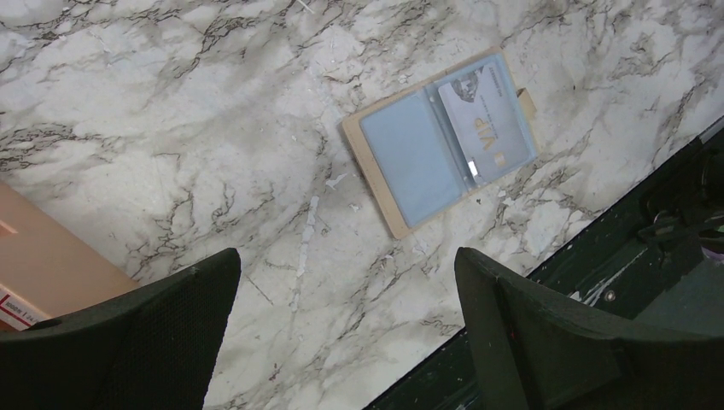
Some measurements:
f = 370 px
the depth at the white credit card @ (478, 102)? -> Around 301 millimetres.
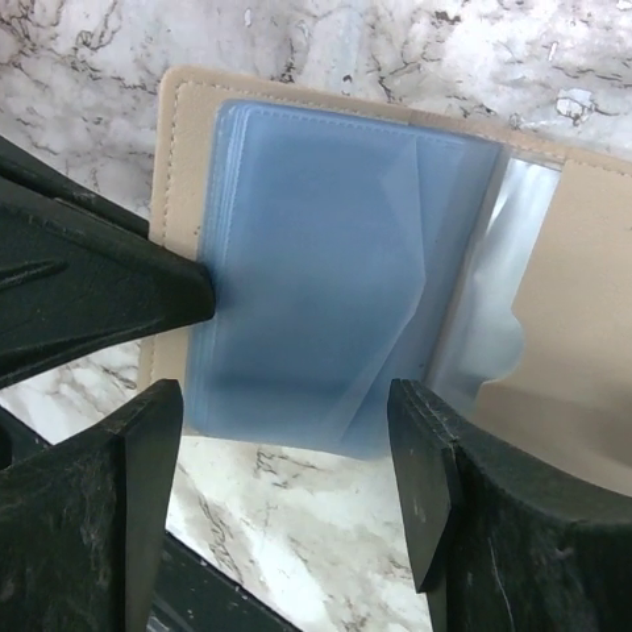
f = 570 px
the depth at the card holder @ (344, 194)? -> Around 129 millimetres.
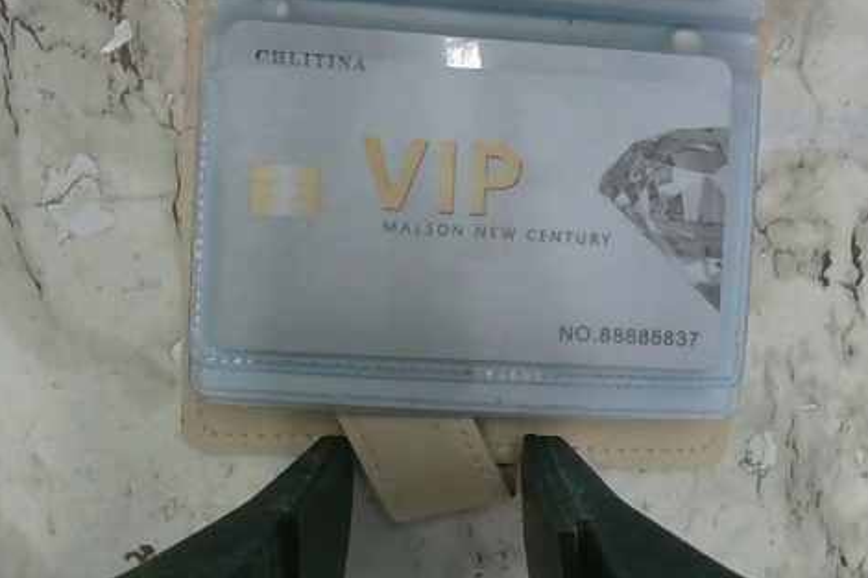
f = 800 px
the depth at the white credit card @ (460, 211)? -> Around 133 millimetres.
